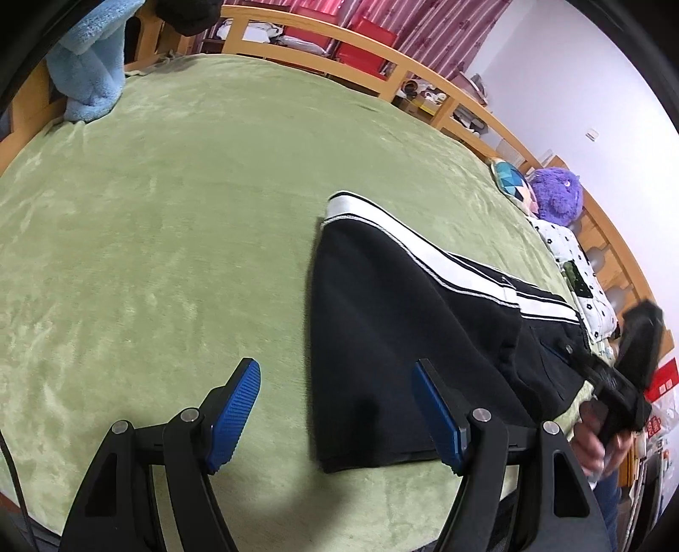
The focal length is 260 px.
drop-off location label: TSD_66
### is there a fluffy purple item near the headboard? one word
Yes

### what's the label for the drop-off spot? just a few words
TSD_66

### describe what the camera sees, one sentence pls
A folded black garment with a white stripe lies on a green bed cover with a wooden frame, with black and blue gripper jaws in the foreground and a hand holding another black device at the right.

### How far back is the patterned cushion at (509, 178) relative to the green bed cover at (170, 255), as seen by the camera?
73.2cm

